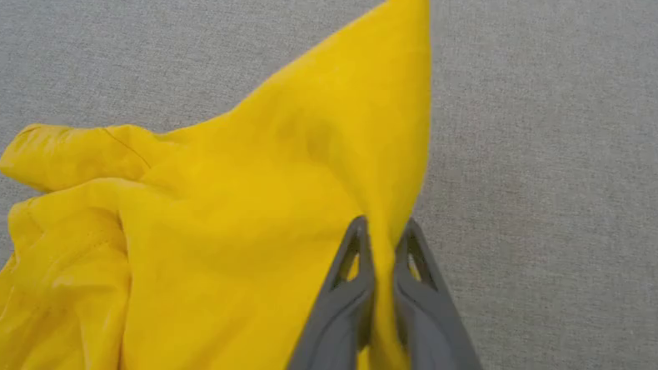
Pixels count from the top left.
Q1. Depth order question: does pixel <42, 299> come after pixel <125, 42> going away from the camera? True or false?
A1. False.

Q2. Determine the additional camera distance of pixel <101, 47> over pixel <114, 263>.
A2. 115 mm.

Q3. How far from the camera would you say pixel <477, 8> is?
A3. 301 mm.

Q4. Distance of pixel <137, 312> from camera < 200 mm? True or false?
A4. True.

Q5. What's the camera depth reading for pixel <586, 167>?
A5. 234 mm.

Q6. Tell me how far it is between pixel <101, 47> and pixel <42, 299>.
A6. 185 mm.

